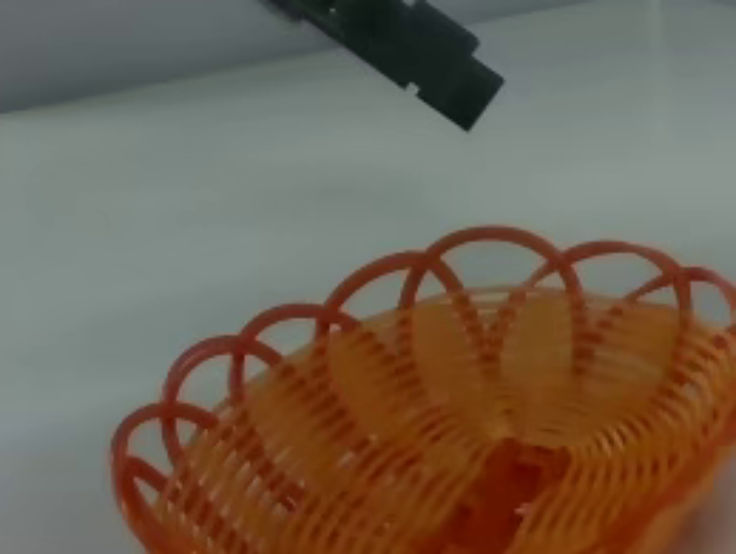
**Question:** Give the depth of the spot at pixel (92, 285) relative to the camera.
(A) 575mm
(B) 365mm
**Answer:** A

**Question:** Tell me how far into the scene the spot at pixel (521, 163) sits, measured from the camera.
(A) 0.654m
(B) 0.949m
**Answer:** A

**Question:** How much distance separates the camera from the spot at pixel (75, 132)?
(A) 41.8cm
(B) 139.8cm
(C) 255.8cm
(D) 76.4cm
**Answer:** D

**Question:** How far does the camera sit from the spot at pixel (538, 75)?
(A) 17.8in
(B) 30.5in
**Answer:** B

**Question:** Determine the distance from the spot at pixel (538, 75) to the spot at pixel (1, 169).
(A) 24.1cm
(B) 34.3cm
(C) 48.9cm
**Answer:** A

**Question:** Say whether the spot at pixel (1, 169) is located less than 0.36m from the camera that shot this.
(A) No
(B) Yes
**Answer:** A

